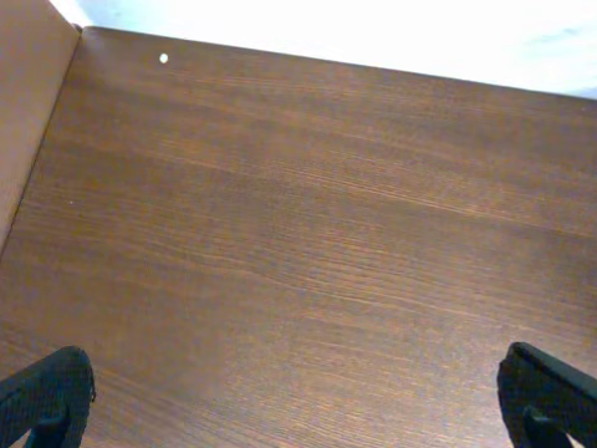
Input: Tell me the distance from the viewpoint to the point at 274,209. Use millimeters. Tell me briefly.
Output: About 411mm from the camera.
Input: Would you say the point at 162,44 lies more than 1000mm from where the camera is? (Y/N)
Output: N
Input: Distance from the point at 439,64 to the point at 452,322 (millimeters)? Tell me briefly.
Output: Around 260mm.
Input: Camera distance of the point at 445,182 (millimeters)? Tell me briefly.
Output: About 405mm from the camera.
